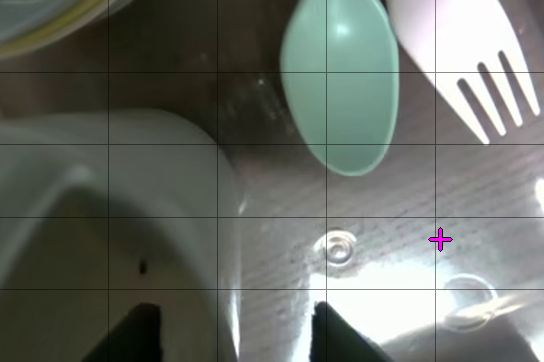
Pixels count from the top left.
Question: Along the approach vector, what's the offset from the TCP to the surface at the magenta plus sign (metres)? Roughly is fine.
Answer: 0.05m.

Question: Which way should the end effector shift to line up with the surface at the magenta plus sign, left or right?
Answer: Right.

